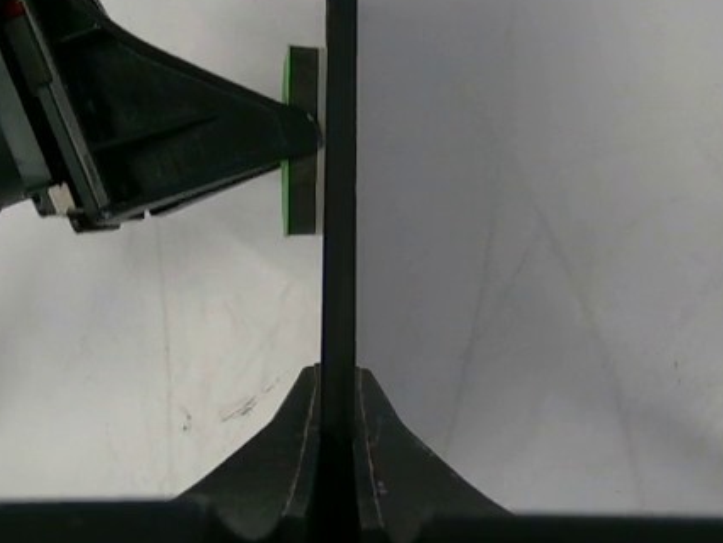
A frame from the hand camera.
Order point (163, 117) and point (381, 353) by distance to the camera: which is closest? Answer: point (163, 117)
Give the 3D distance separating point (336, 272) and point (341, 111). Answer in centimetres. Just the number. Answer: 3.1
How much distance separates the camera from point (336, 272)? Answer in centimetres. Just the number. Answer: 11.5
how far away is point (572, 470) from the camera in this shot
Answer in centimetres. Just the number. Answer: 24.0
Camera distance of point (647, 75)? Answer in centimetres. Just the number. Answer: 26.4
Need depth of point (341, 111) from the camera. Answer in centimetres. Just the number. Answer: 12.4
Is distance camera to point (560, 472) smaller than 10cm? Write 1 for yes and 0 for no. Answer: 0
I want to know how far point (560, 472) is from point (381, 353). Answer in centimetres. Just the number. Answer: 9.6
